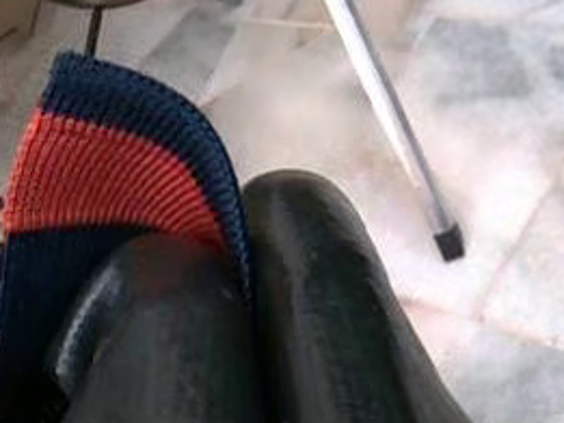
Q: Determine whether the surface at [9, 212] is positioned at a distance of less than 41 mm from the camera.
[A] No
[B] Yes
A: A
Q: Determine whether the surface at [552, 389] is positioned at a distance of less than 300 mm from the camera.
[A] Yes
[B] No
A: B
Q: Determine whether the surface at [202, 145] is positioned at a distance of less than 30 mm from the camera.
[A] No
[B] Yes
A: A
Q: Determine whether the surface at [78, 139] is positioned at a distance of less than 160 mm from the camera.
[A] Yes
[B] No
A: A
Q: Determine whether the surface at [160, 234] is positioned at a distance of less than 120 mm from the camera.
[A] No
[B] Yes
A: B
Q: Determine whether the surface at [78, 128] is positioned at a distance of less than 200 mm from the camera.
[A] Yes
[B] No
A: A
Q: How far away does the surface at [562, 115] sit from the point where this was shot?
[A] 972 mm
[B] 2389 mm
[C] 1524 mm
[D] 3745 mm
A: A
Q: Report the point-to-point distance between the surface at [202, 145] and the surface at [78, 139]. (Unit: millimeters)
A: 11 mm
